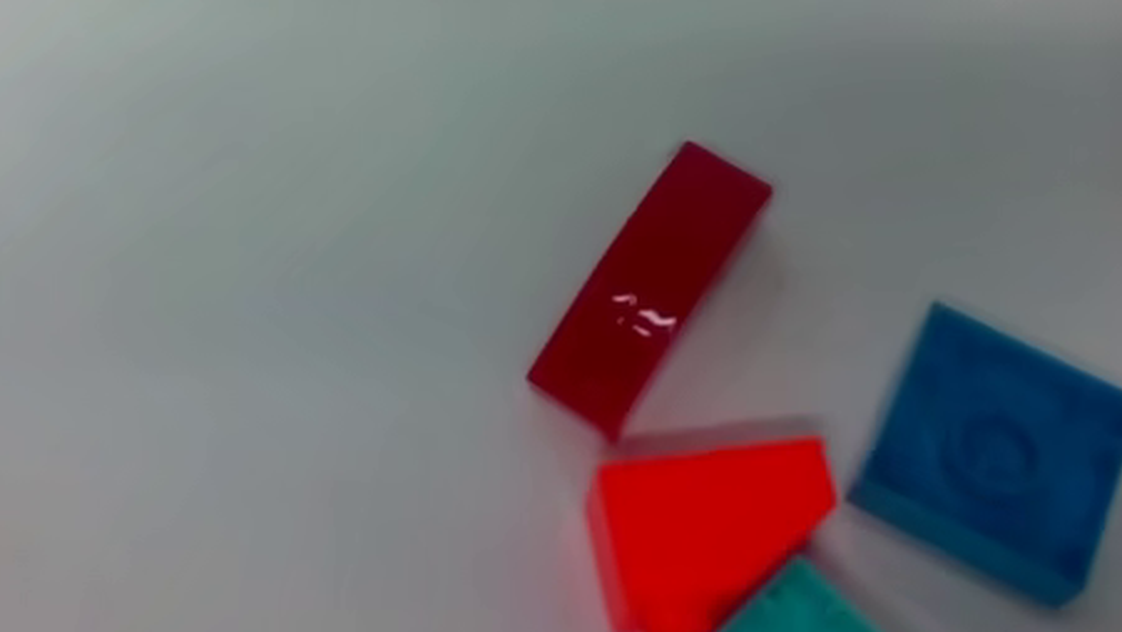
In a top-to-bottom list of what's in the photo, would the dark red block at 600,359 be placed after the blue block at 998,459?
no
In standard pixel coordinates, does the blue block at 998,459 have a smaller x-coordinate than the dark red block at 600,359?
no
With x increasing rightward in the image, would sorting the list [the blue block at 998,459, the dark red block at 600,359] by descending x leave it unchanged?
yes
